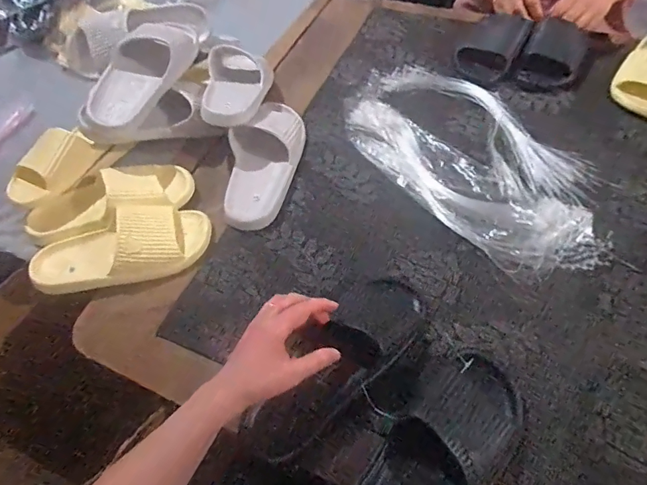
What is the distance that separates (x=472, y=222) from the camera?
25.93 inches

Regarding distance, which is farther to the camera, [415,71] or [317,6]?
[317,6]

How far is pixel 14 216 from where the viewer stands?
2.219 ft

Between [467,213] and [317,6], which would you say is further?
[317,6]

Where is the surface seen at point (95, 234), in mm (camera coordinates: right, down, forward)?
(-335, -12, 631)

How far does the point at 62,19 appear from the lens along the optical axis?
98.3 centimetres

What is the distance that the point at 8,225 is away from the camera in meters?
0.677

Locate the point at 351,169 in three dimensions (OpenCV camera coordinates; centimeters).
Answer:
(4.6, -12.0, 73.9)

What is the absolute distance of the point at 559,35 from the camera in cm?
85.3

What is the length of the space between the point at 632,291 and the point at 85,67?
0.925 m

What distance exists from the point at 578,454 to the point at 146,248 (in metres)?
0.571

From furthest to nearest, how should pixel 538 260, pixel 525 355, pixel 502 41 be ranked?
pixel 502 41 → pixel 538 260 → pixel 525 355

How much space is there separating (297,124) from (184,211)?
25.0 cm

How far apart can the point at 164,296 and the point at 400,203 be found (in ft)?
1.236

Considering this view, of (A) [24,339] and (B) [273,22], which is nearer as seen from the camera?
(A) [24,339]

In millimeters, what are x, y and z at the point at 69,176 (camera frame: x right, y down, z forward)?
(-392, -102, 660)

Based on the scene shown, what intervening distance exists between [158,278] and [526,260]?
0.505 meters

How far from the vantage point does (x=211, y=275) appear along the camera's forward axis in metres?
0.616

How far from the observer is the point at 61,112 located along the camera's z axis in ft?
2.950

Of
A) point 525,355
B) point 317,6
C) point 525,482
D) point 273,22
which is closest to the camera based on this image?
point 525,482

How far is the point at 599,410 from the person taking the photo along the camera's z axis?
511 mm

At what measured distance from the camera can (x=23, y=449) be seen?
0.567 m

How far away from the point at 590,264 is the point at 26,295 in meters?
0.858
